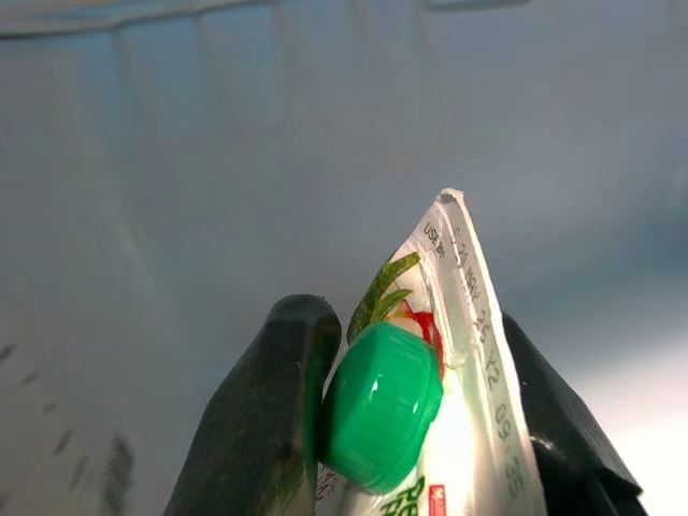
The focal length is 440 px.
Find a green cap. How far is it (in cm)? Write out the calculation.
Location: (381, 405)
Edge pixels: (349, 478), (411, 333)
Apparent size = √((411 − 349)² + (478 − 333)²) = 158 px
True size ≈ 2.5 cm
Depth = focal length × true size / apparent size = 440 × 2.5 / 158 = 7.0 cm
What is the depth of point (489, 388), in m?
0.064
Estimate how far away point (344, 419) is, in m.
0.068
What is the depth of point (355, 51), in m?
0.191
